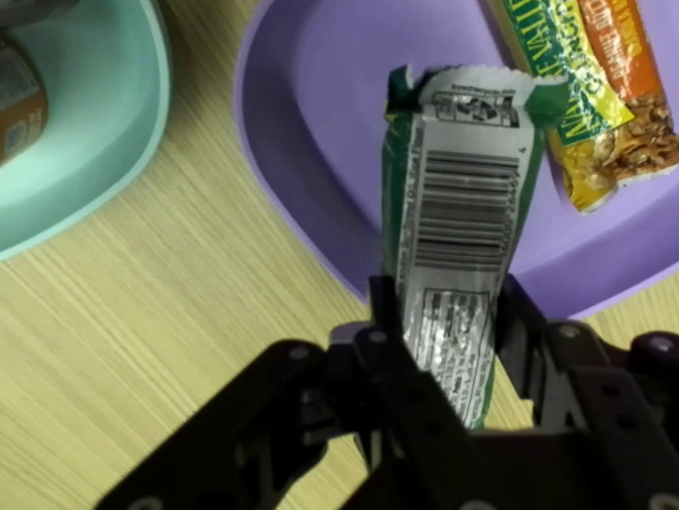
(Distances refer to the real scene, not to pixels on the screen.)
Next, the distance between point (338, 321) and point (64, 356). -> 165 mm or so.
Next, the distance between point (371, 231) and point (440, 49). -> 86 mm or so.
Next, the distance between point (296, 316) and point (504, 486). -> 214 mm or so.
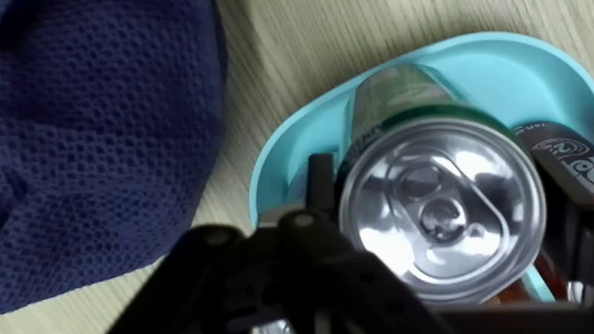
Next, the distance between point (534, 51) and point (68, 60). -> 208 mm or so.
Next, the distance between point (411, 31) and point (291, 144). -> 87 mm or so.
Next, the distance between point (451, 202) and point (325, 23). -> 163 mm or so.
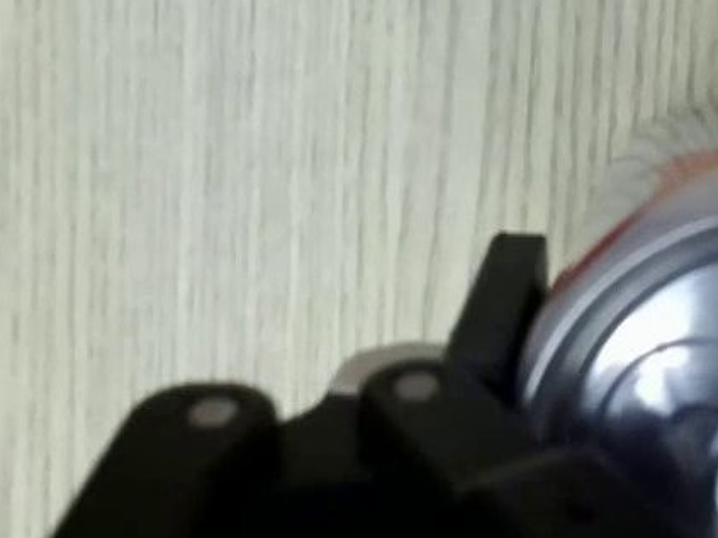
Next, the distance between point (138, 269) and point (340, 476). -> 129 mm or so.
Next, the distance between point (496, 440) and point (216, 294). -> 133 mm or so.
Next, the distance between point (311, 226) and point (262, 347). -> 25 mm or so.
